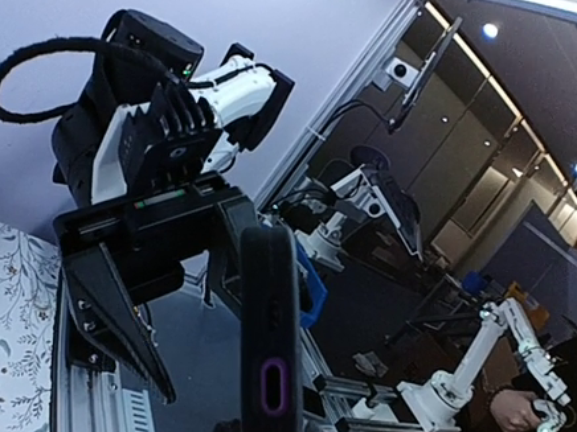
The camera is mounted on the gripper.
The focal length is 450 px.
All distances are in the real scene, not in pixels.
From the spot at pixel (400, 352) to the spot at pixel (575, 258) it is 161.5 cm.
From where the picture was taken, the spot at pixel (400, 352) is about 344.8 cm away.
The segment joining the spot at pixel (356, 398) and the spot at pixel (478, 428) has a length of 34.2 cm.
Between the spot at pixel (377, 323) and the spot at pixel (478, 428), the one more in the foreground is the spot at pixel (478, 428).
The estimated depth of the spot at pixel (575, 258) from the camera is 310.5 cm.
